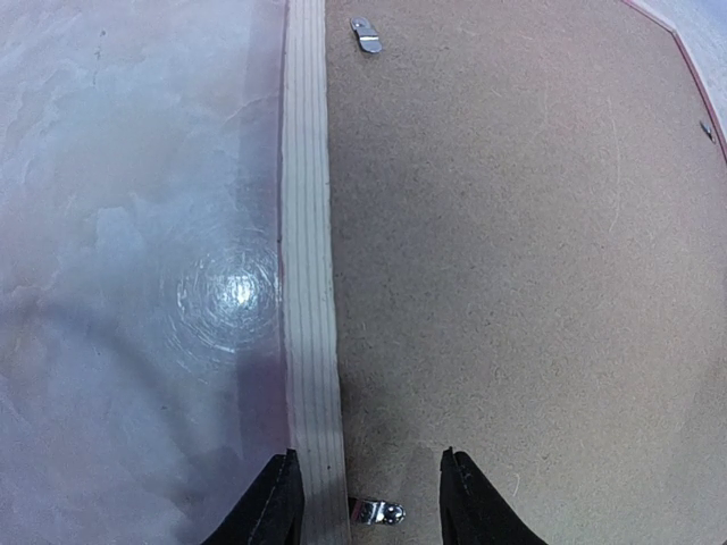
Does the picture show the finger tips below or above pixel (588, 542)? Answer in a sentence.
The finger tips appear above pixel (588, 542) in the picture.

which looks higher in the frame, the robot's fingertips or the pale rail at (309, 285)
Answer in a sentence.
The pale rail at (309, 285) is higher in the frame.

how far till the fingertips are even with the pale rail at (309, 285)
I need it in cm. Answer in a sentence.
The along-axis distance from the fingertips to the pale rail at (309, 285) works out to 4.0 centimeters.

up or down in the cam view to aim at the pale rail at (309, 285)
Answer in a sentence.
Seen from the hand camera, aiming at the pale rail at (309, 285) calls for a shift up.

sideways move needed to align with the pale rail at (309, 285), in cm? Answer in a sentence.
The lateral offset of the pale rail at (309, 285) from the gripper fingertips is 1.7 centimeters left.

